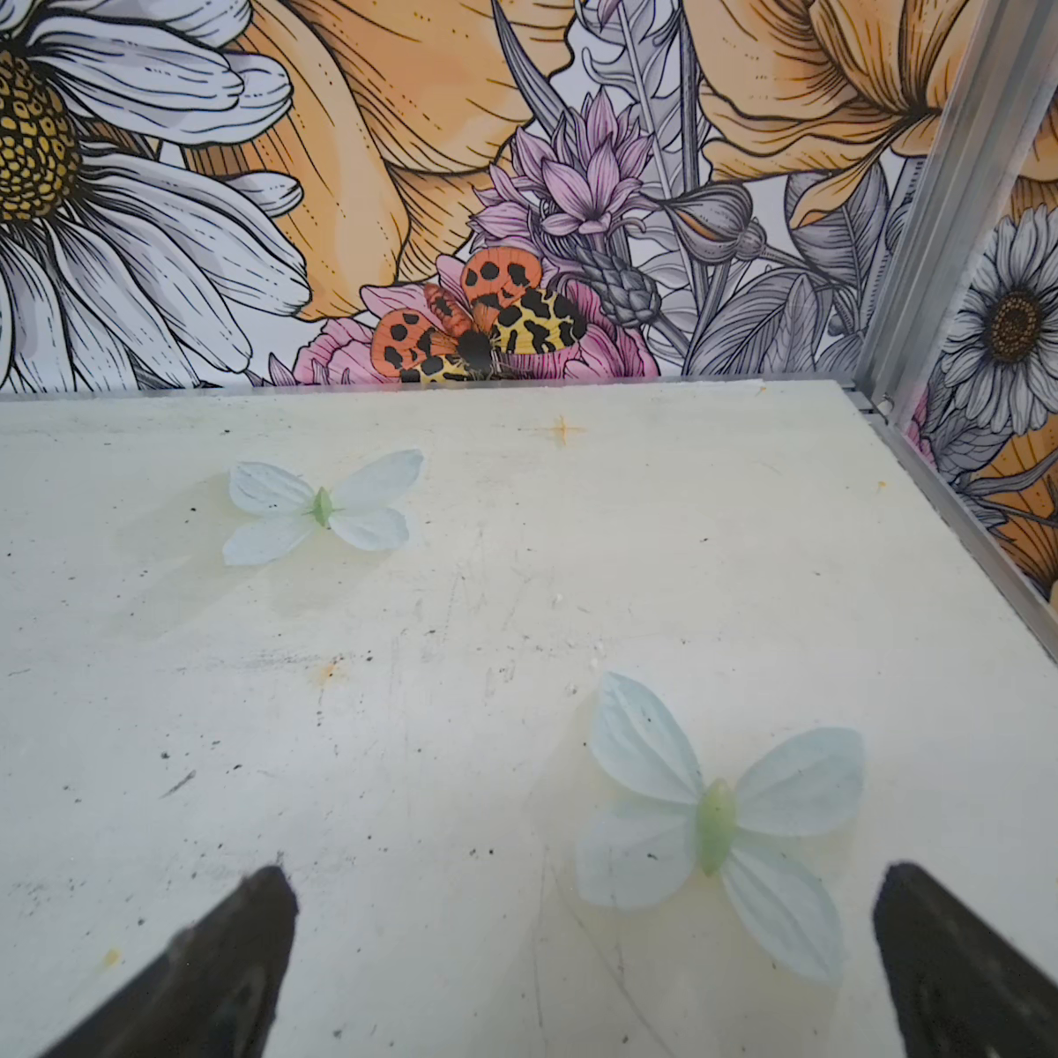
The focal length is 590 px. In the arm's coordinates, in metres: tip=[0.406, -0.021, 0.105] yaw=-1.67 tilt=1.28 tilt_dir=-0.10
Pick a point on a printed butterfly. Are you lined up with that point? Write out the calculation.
Printed butterfly: at (715, 816)
Going straight down, the gripper lands at: (574, 1033)
Offset right in the image: about 0.049 m
Offset up in the image: about 0.057 m
Image right, in the arm's axes = (cos(yaw), sin(yaw)) = (cos(-1.67), sin(-1.67)) = (-0.099, -0.995)
Image up, in the arm's axes = (-sin(yaw), cos(yaw)) = (0.995, -0.099)
Move = offset right * image right + offset up * image up = 0.049 * (-0.099, -0.995) + 0.057 * (0.995, -0.099) = (0.052, -0.054) m
New position = tip + move = (0.406, -0.021) + (0.052, -0.054) = (0.458, -0.075) m
Distance to move = sqrt(0.052^2 + (-0.054)^2) = 0.075 m
Lined up (within 0.02 m)? 0.075 >= 0.02, so no
